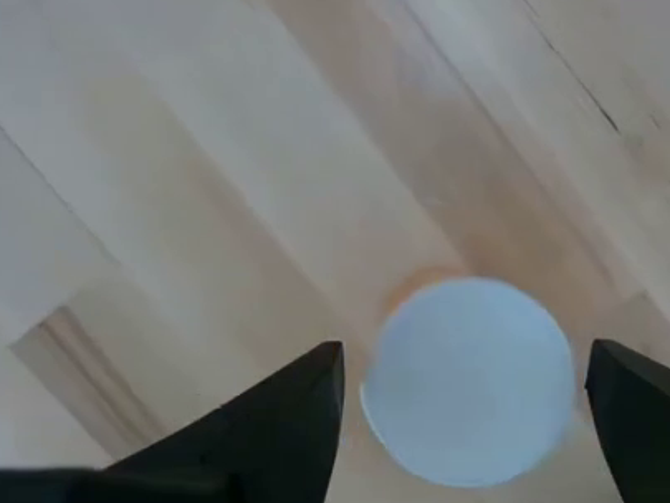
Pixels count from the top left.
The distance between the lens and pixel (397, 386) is 10.7 cm.
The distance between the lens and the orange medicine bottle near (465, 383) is 10.6 cm.
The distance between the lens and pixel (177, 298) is 18.0 cm.
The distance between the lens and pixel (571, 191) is 16.7 cm.
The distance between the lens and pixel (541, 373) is 10.5 cm.
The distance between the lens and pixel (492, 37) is 16.6 cm.
